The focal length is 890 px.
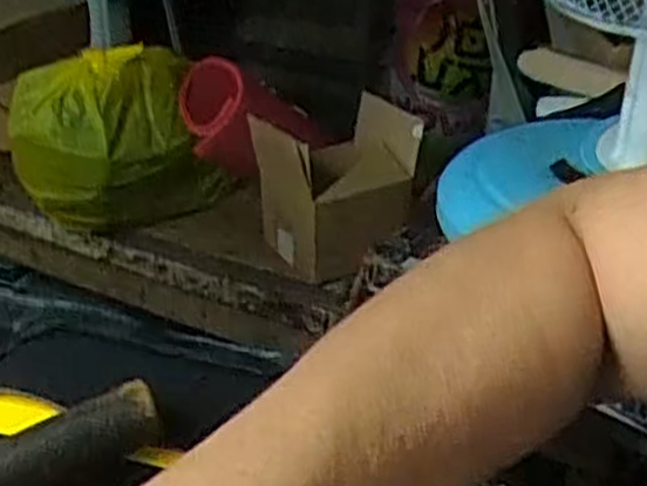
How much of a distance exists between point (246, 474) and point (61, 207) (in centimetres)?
96.9

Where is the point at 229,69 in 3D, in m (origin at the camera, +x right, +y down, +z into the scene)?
(-0.126, -0.231, 1.193)

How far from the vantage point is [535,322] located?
0.916ft

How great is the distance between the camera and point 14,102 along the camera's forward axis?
3.586 feet

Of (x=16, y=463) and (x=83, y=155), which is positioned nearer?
(x=16, y=463)

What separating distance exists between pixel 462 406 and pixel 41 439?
17.8 centimetres

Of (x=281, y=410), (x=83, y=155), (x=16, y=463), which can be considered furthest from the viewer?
(x=83, y=155)

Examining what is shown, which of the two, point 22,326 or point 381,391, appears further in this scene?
point 22,326

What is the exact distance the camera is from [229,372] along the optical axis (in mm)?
409

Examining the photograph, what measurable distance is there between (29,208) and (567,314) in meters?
1.129

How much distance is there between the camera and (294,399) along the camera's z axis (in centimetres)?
26.9

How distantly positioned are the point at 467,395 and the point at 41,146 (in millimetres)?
891

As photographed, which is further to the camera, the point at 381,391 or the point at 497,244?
the point at 497,244

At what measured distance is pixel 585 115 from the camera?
32.76 inches

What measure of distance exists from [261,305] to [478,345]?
2.522ft

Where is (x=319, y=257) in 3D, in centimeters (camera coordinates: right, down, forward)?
(-0.5, 1.7, 103.5)

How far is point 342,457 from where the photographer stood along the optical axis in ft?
0.814

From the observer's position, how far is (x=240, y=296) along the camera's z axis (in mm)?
1050

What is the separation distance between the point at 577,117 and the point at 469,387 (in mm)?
619

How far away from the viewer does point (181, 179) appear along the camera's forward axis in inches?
43.71

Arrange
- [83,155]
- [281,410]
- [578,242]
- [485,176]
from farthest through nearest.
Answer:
[83,155] → [485,176] → [578,242] → [281,410]

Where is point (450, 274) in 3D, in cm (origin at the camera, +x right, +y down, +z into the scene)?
(4.3, 1.0, 29.9)

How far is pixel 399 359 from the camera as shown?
0.896 ft
